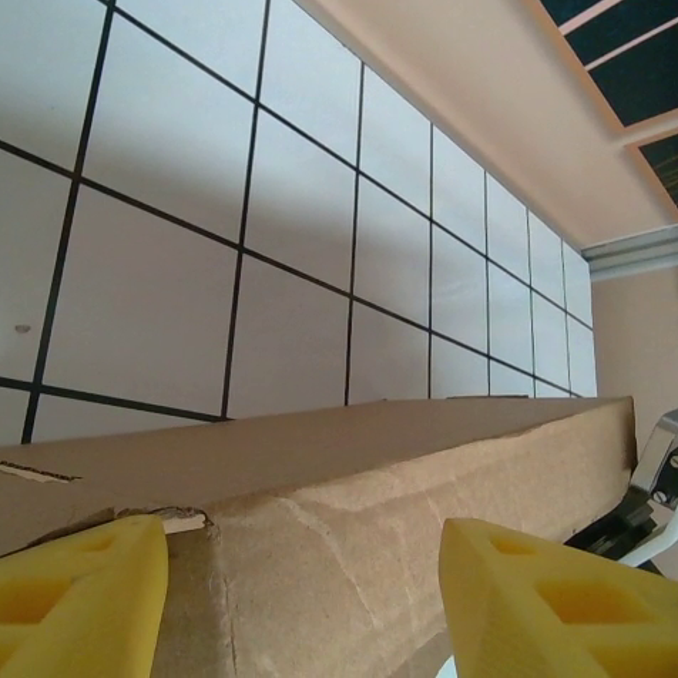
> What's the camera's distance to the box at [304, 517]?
11.1 centimeters
